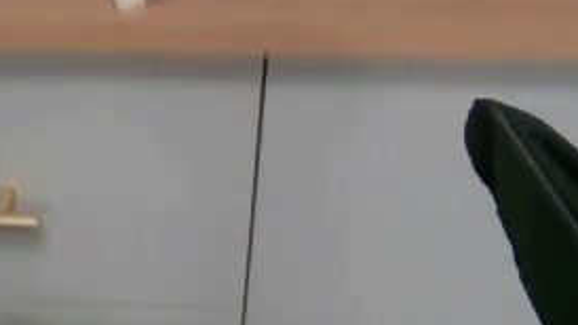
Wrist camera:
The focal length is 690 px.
1. quick q: the point at [98, 1] under 81cm from the cam?
Yes.
2. Depth of the point at [429, 68] from the viewer (centimeters)? Answer in a sentence.
I'd say 39.6cm.
3. Which one is closer to the lens, the point at [15, 228] or the point at [11, 279], in this image? Tell me briefly.
Should be the point at [15, 228].
4. 21cm: is the point at [524, 15] farther than that from the camera?
Yes.
5. What is the direct line distance between the point at [15, 228] and the point at [524, 15] (centimeters)? Tell me briefly.
32.3cm
6. Please compute the straight-line distance between the point at [315, 119] and the point at [11, 279]. (in centimeters) Tell me briefly.
Just about 25.7cm.
7. Judging from the image, how far is the point at [429, 68] from the point at [98, 1] (centimeters)? Answer in a sentence.
That's roughly 18.5cm.
